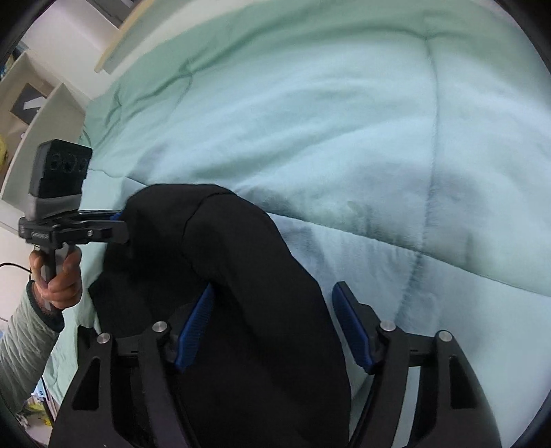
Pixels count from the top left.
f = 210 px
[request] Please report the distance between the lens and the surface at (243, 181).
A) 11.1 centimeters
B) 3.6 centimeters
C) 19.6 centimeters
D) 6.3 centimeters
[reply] C
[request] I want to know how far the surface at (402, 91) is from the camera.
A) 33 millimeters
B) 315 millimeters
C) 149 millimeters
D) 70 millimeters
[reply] C
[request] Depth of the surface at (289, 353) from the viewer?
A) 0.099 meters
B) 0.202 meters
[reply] A
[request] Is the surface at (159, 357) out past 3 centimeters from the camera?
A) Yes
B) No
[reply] A
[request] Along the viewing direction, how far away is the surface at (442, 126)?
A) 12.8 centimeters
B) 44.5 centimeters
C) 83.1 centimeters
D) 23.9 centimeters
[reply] A
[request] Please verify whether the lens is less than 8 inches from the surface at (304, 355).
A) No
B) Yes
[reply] B
